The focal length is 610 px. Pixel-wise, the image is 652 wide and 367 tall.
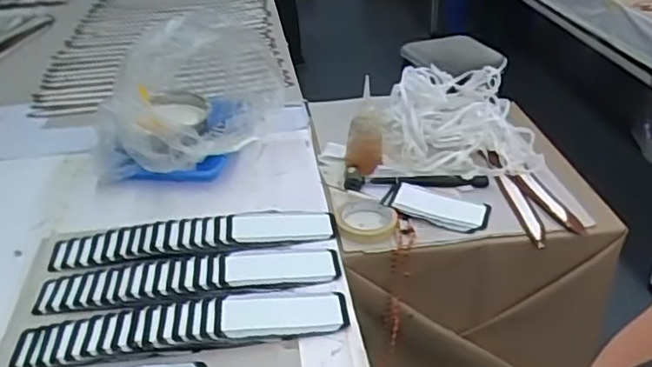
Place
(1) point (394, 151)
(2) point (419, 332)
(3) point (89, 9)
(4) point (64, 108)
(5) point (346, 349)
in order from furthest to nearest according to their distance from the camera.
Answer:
(3) point (89, 9)
(4) point (64, 108)
(1) point (394, 151)
(2) point (419, 332)
(5) point (346, 349)

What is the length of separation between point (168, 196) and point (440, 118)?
50.5cm

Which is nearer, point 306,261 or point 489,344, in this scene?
point 306,261

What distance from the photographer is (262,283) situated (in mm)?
827

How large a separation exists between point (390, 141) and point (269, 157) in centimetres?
23.5

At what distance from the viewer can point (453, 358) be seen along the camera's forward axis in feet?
3.339

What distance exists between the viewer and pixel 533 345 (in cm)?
101.0

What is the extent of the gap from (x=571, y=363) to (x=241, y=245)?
596 mm

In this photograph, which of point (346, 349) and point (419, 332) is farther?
point (419, 332)

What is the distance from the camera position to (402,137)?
111.3cm

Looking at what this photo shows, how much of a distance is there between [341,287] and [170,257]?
0.821 feet

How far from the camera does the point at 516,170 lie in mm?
1050

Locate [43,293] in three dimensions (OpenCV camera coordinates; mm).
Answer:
(-388, 151, 843)

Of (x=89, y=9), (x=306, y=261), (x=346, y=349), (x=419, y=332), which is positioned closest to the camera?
(x=346, y=349)

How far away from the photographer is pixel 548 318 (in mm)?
984

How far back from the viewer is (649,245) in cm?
186.1

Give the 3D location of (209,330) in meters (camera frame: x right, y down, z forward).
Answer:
(-0.142, 0.179, 0.748)

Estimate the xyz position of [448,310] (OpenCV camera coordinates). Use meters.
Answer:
(0.193, 0.200, 0.968)

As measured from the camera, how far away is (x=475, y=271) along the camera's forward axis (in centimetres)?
93.5

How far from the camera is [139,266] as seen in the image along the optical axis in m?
0.850

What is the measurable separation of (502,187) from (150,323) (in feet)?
1.964

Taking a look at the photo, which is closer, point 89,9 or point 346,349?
point 346,349
